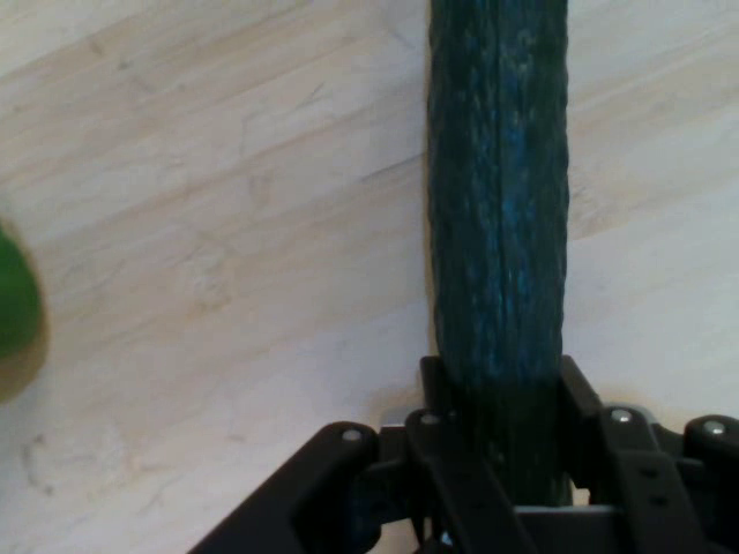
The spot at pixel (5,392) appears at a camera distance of 27cm.
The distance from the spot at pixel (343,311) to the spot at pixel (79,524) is 13cm.
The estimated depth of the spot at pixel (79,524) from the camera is 26cm.
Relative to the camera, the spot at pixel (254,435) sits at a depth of 25cm.
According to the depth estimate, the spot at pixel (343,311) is 25cm from the camera.
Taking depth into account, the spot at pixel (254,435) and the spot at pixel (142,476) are 5cm apart.
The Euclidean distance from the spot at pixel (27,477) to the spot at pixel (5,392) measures 3cm.
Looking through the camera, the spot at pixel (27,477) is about 26cm away.
